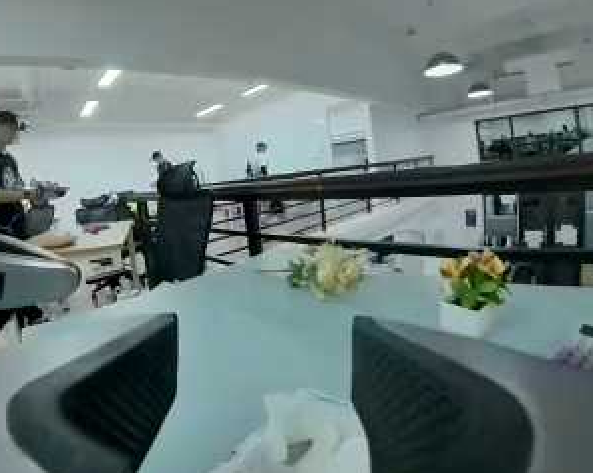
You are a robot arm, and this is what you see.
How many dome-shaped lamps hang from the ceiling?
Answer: There are two dome-shaped hanging lamps.
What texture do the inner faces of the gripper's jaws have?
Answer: They have a textured, grid-like pattern.
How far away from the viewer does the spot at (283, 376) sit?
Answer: 44 cm
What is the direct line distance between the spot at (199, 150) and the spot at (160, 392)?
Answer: 594 cm
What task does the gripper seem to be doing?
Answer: It seems to be reaching for the crumpled white tissue-like item on the table.
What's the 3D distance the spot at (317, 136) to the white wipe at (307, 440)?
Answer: 537 cm
